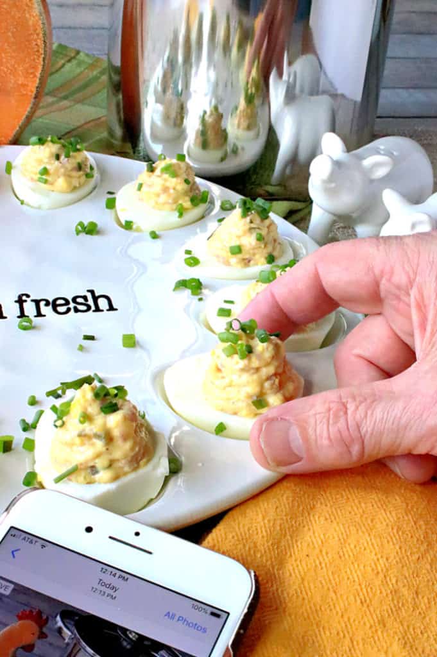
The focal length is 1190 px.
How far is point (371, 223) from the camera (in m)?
0.50
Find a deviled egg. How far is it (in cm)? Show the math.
Position in the image: (233, 381)
Opposite edges: (171, 406), (285, 358)
Size in the image = √((285 - 171)² + (406 - 358)²) = 124 px
Physical size ≈ 4.2 cm
Depth = focal length · physical size / size in the image = 1190 · 4.2 / 124 = 40.3 cm
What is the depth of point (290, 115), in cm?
53.1
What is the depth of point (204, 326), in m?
0.45
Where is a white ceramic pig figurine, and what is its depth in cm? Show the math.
Position in the image: (363, 183)
Opposite edges: (313, 205), (427, 155)
Size in the image = √((427 - 313)² + (205 - 155)²) = 124 px
Physical size ≈ 5.1 cm
Depth = focal length · physical size / size in the image = 1190 · 5.1 / 124 = 48.9 cm
